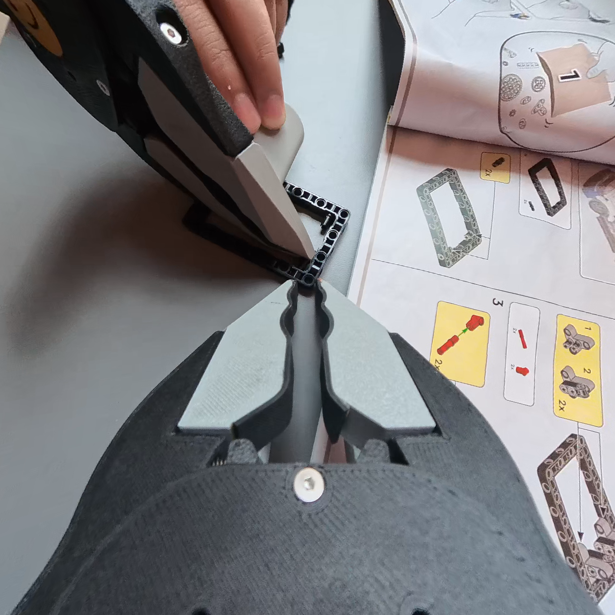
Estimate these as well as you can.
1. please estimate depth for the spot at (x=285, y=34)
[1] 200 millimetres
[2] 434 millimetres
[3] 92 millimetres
1
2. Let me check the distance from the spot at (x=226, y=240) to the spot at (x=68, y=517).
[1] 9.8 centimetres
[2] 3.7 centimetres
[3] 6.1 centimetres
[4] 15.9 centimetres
4
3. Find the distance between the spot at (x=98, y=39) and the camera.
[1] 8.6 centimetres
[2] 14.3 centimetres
1
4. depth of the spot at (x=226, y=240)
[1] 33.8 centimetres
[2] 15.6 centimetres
2
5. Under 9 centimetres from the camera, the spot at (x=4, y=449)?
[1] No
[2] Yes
1
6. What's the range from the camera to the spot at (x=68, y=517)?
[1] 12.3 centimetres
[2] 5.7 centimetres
1
